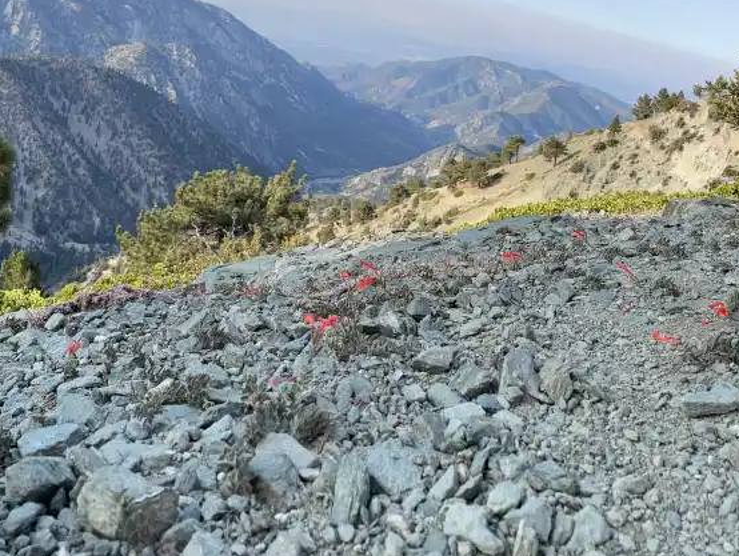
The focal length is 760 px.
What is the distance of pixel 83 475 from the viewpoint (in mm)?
5451

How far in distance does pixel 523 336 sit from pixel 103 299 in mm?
6363

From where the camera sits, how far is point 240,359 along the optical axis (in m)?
7.71

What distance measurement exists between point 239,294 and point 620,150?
4840 centimetres

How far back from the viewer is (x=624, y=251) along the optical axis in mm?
10607

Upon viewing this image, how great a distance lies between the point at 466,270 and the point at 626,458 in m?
4.92

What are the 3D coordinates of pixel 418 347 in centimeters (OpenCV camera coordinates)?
(47, 68, 768)

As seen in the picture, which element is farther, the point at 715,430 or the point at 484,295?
the point at 484,295

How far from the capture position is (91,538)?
4812 millimetres

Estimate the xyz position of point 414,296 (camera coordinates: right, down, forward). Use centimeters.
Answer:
(51, 21, 901)

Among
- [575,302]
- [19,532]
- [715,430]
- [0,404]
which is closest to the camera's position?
[19,532]

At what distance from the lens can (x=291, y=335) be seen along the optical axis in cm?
839

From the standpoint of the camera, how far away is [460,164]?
65.4m

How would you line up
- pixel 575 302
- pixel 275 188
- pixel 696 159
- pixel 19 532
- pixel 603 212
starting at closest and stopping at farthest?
pixel 19 532 → pixel 575 302 → pixel 603 212 → pixel 275 188 → pixel 696 159

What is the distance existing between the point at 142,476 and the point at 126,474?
8.9 inches

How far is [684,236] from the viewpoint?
11.4 metres

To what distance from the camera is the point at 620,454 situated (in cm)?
568

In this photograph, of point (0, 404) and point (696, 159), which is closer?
point (0, 404)

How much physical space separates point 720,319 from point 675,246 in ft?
10.7

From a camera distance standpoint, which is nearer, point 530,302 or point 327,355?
point 327,355

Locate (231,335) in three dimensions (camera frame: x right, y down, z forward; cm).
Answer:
(-153, 62, 831)

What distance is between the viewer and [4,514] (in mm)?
5063

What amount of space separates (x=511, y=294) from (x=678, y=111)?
166 ft
